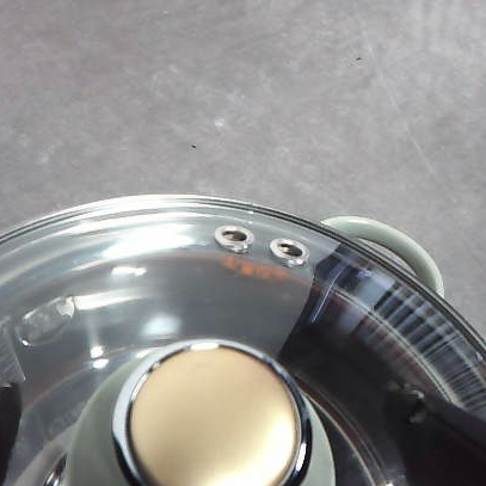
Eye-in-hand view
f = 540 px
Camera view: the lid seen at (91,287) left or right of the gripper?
Left.
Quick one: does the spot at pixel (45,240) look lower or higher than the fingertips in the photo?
Higher.
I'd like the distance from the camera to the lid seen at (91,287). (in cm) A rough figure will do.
Around 22cm.
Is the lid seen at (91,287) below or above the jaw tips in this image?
Above.
